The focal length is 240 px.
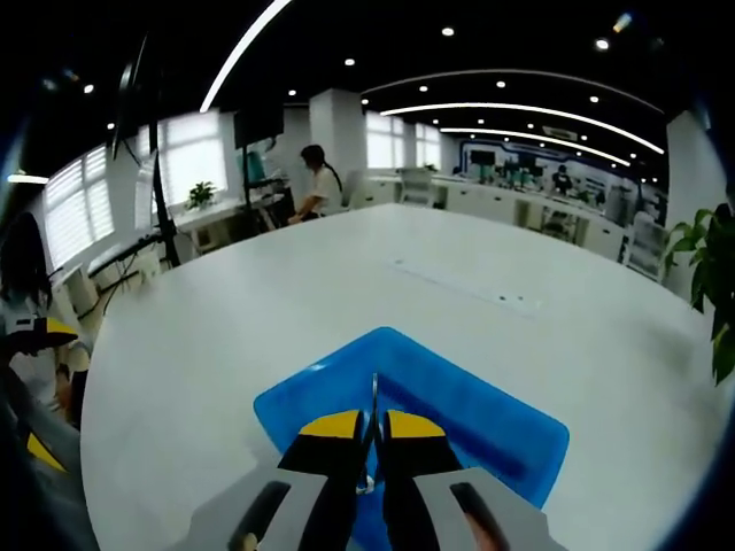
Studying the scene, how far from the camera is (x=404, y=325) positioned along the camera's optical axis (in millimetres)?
286

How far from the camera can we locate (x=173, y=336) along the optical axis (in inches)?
10.36

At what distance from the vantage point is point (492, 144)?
174.34 inches

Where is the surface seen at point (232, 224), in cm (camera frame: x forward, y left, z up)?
(224.9, 149.3, 77.3)

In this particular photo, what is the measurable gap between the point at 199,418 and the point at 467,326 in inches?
12.21

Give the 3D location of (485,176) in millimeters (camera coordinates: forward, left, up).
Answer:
(4364, -2466, 2578)

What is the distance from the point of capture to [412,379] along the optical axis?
18.5 cm

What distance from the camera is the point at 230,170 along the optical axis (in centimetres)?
322.4

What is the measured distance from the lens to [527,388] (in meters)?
0.187

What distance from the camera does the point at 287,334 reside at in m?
0.276

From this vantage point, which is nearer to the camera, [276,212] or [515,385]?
[515,385]

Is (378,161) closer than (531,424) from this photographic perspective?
No

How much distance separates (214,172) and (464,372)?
445.0 centimetres

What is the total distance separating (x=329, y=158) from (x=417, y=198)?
1.947 m

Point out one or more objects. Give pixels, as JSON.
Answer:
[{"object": "thin metal tweezers", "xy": [374, 395]}]

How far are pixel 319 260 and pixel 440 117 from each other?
6.458 meters

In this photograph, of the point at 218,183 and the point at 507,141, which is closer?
the point at 218,183

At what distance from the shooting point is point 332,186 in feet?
6.465
